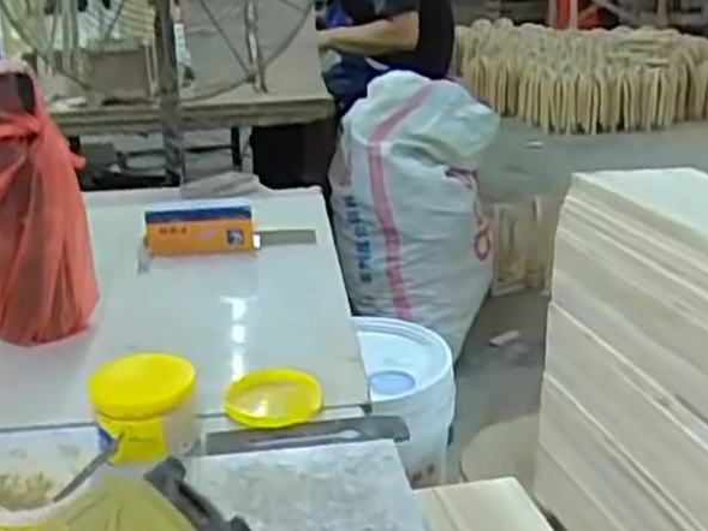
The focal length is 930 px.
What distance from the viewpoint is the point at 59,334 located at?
887 millimetres

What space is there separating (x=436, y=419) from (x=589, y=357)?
0.763 meters

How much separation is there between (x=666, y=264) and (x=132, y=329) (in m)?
0.610

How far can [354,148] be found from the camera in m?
2.300

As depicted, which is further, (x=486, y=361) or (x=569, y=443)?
(x=486, y=361)

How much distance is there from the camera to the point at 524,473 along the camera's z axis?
52.20 inches

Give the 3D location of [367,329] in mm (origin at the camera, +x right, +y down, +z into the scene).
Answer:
(23, 112, 1614)

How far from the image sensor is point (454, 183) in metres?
2.138

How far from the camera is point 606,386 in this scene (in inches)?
25.04

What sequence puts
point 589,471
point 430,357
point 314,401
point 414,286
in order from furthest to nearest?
point 414,286 > point 430,357 > point 314,401 > point 589,471

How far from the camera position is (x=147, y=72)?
72.30 inches

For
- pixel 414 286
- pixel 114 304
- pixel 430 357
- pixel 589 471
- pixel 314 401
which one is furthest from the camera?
pixel 414 286

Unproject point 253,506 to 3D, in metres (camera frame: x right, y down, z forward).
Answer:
(-0.068, 0.162, 0.621)

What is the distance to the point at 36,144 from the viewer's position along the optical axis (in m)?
0.815

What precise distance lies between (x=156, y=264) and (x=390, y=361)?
0.551m

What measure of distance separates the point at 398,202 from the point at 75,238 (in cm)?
131.1

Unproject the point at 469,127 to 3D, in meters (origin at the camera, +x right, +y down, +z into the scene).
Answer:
(0.264, -0.315, 2.130)

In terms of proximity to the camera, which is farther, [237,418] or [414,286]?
[414,286]

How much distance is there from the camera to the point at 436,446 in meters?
1.402

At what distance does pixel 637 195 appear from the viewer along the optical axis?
0.634 m

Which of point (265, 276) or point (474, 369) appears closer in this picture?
point (265, 276)

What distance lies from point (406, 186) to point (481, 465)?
901 millimetres

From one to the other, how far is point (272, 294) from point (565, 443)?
1.390 ft
